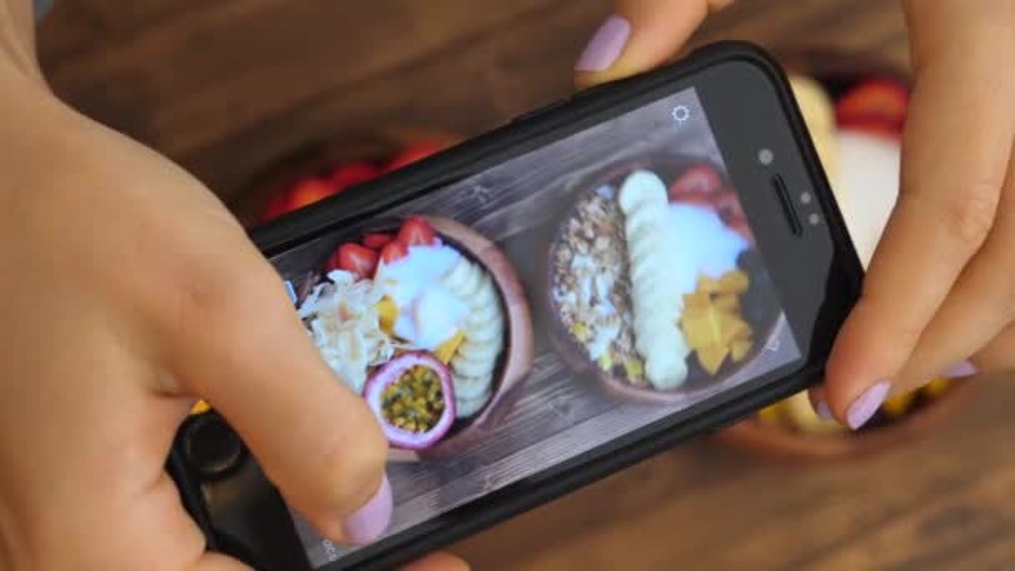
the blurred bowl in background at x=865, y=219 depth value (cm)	56
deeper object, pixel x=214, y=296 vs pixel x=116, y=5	pixel x=116, y=5
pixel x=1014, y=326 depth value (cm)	47
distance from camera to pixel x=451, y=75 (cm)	56
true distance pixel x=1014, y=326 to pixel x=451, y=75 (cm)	21
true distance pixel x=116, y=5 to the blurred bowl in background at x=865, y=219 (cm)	28
